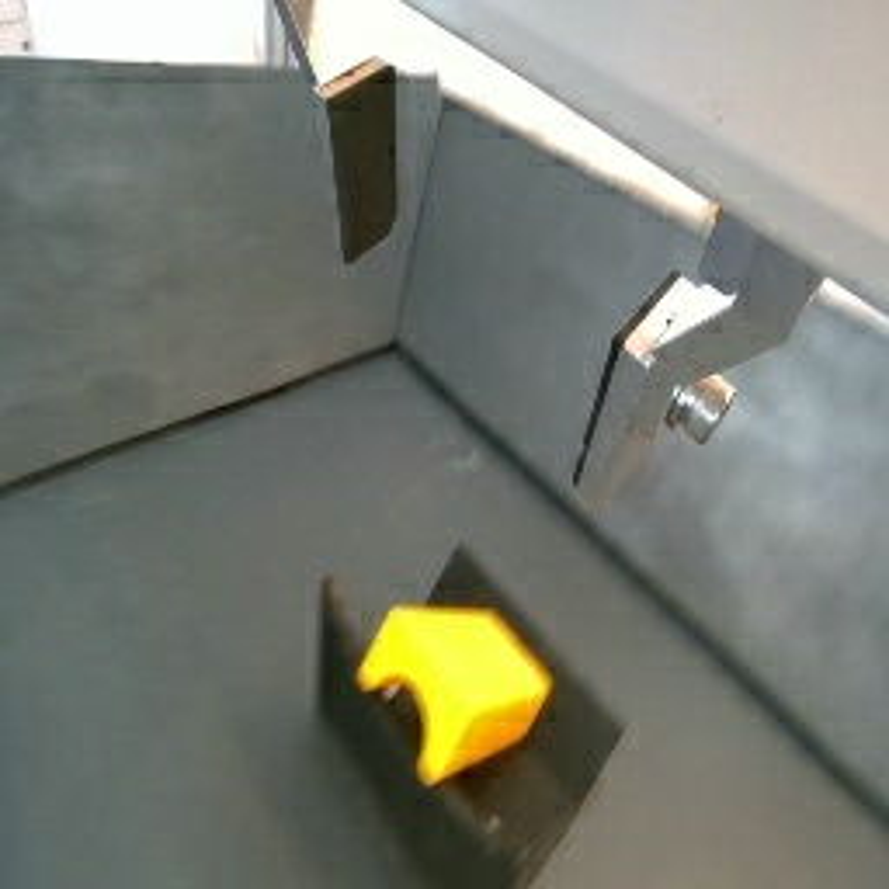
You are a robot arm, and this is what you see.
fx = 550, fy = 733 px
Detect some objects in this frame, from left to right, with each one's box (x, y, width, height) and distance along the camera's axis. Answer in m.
1. black metal bracket: [319, 549, 303, 340], 0.263 m
2. yellow toy block: [358, 604, 194, 181], 0.223 m

